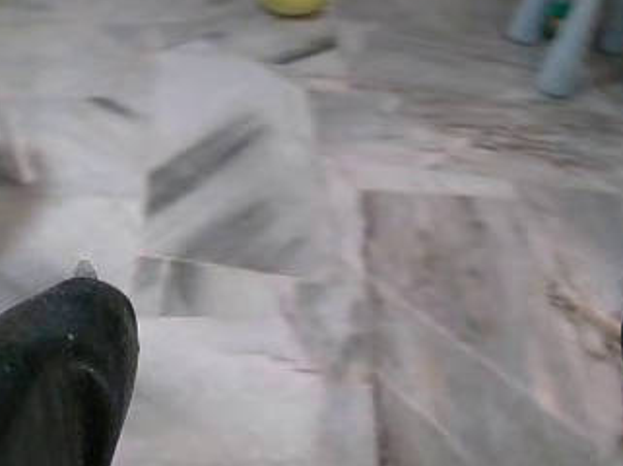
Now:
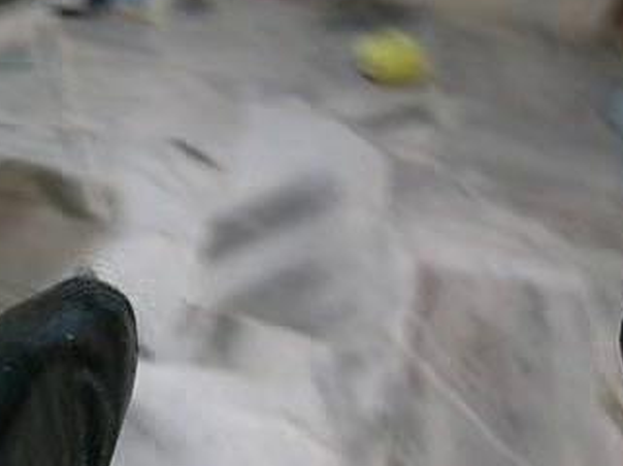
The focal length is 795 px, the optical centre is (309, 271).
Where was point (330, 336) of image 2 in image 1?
[289, 270]
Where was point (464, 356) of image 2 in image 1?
[417, 272]
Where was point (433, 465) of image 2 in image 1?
[410, 376]
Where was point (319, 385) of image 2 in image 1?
[288, 318]
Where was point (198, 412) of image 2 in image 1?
[178, 361]
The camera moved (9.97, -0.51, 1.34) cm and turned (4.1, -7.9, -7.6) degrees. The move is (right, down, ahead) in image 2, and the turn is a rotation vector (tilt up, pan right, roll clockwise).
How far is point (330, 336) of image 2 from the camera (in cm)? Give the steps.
Match in image 1: (289, 270)
Lens distortion: small
Without the rotation = (289, 270) rotated by (-4.1, 7.9, 7.6) degrees = (395, 332)
Disparity in x = 395 - 330 = 65 px
Pixels from centre = 395 - 309 = 86 px
Depth = (focal length * move right - pixels from centre * move ahead) / disparity = (795 * 9.97 - 86 * 1.34) / 65 = (7926.15 - 115.24) / 65 = 7810.91 / 65 = 120.2 cm
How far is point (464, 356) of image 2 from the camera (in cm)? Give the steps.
Match in image 1: (417, 272)
Lens distortion: small
Without the rotation = (417, 272) rotated by (-4.1, 7.9, 7.6) degrees = (527, 352)
Disparity in x = 527 - 464 = 63 px
Pixels from centre = 527 - 309 = 218 px
Depth = (focal length * move right - pixels from centre * move ahead) / disparity = (795 * 9.97 - 218 * 1.34) / 63 = (7926.15 - 292.12) / 63 = 7634.03 / 63 = 121.2 cm
